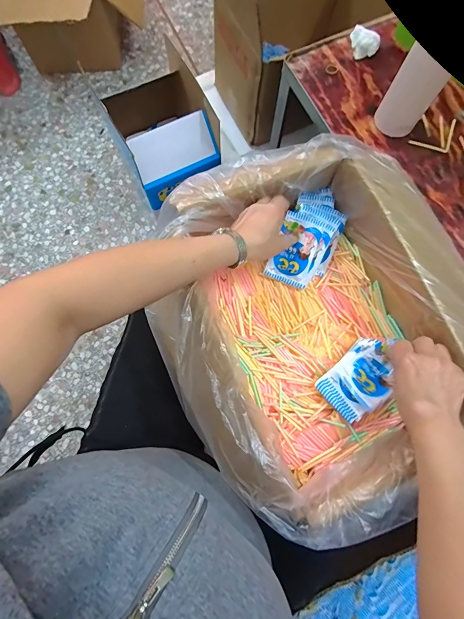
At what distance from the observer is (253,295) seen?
1.683 ft

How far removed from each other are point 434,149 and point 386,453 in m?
0.496

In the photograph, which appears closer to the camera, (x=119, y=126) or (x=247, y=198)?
(x=247, y=198)

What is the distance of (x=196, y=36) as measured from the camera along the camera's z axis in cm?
139.5

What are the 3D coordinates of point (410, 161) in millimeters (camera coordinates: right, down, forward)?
(300, -248, 543)

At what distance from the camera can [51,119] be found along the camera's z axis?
128.0 centimetres

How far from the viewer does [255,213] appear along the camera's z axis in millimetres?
419

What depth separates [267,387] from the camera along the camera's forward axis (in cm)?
47.2

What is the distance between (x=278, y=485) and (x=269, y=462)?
2.2 cm

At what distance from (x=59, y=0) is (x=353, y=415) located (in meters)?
1.498

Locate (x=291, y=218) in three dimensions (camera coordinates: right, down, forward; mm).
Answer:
(93, -143, 506)

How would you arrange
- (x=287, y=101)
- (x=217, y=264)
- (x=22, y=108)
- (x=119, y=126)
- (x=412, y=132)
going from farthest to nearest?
(x=22, y=108)
(x=119, y=126)
(x=287, y=101)
(x=412, y=132)
(x=217, y=264)

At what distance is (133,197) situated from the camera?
3.948 ft

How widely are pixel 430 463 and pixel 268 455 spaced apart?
16.0 centimetres

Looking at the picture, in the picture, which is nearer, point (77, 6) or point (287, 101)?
point (287, 101)

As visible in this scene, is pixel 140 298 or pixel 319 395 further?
pixel 319 395

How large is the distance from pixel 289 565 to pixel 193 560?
0.374 metres

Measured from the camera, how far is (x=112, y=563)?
0.639 ft

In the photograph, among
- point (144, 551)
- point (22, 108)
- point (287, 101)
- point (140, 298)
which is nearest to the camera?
point (144, 551)

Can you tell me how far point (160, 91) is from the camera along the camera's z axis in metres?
0.823

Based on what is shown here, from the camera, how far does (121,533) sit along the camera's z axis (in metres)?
0.206

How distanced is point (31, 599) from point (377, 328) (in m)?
0.499

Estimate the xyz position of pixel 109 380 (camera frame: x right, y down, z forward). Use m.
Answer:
(-0.208, 0.122, 0.552)
